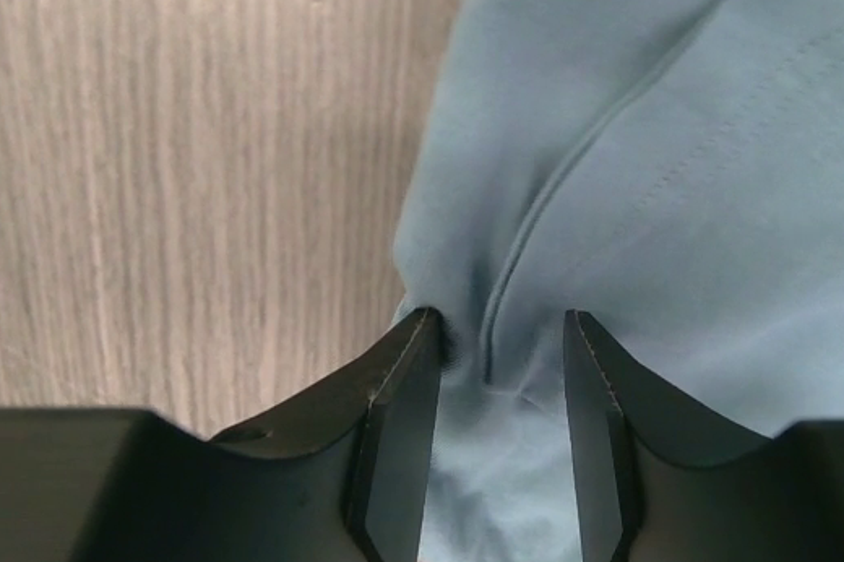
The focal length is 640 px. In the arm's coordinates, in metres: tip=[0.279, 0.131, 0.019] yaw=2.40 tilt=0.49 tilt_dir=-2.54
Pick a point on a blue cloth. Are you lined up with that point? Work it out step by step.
Blue cloth: pixel (729, 125)
Spot straight below the gripper: (498, 324)
Gap right in the image ≈ 0.047 m
Gap up in the image ≈ 0.047 m
Image right, in the arm's axes = (cos(yaw), sin(yaw)) = (cos(2.40), sin(2.40)) = (-0.737, 0.675)
Image up, in the arm's axes = (-sin(yaw), cos(yaw)) = (-0.675, -0.737)
Move = gap right × image right + gap up × image up = 0.047 × (-0.737, 0.675) + 0.047 × (-0.675, -0.737) = (-0.066, -0.003) m
Target = tip + move = (0.279, 0.131) + (-0.066, -0.003) = (0.213, 0.128) m
Length of the move = √((-0.066)² + (-0.003)²) = 0.066 m
Lined up (within 0.02 m)? 0.066 ≥ 0.02, so no
